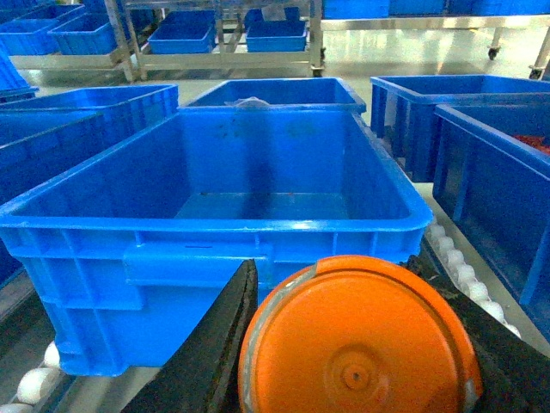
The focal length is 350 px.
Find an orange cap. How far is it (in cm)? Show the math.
Position in the image: (358, 339)
Opposite edges: (246, 334), (467, 334)
Size in pixels = 467 − 246 = 221 px
Actual size ≈ 4.2 cm
Depth = focal length × actual size / size in pixels = 350 × 4.2 / 221 = 6.7 cm
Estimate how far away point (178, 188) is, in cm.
60.2
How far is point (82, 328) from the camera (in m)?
0.289
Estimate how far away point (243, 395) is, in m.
0.064
